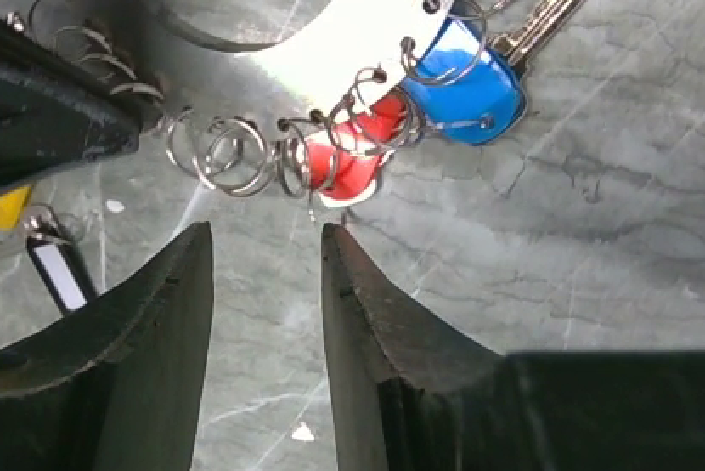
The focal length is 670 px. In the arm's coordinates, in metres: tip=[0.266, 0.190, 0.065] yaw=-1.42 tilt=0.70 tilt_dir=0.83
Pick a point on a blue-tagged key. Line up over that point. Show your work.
Blue-tagged key: pixel (473, 104)
Spot straight below the gripper: (357, 165)
Error right in the image ~ 0.032 m
Error up in the image ~ 0.022 m
Image right, in the arm's axes = (cos(yaw), sin(yaw)) = (cos(-1.42), sin(-1.42)) = (0.150, -0.989)
Image up, in the arm's axes = (-sin(yaw), cos(yaw)) = (0.989, 0.150)
Move = error right * image right + error up * image up = 0.032 * (0.150, -0.989) + 0.022 * (0.989, 0.150) = (0.027, -0.028) m
Target = tip + move = (0.266, 0.190) + (0.027, -0.028) = (0.293, 0.162) m
Length of the move = sqrt(0.027**2 + (-0.028)**2) = 0.039 m
Lined up before moving (within 0.02 m)? 0.039 >= 0.02, so no
